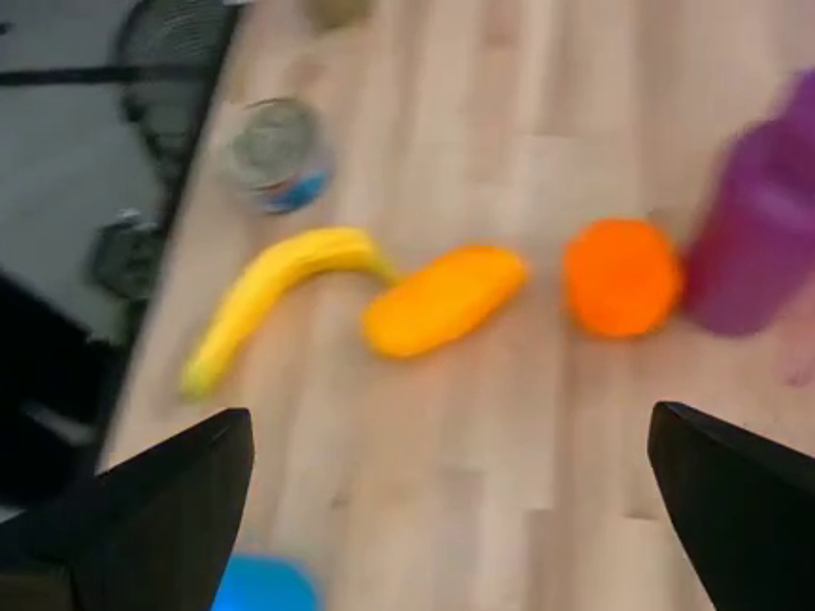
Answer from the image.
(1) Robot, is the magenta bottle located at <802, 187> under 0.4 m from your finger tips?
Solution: yes
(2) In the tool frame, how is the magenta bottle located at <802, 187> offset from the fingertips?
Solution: 0.161 m right, then 0.022 m up, then 0.175 m forward
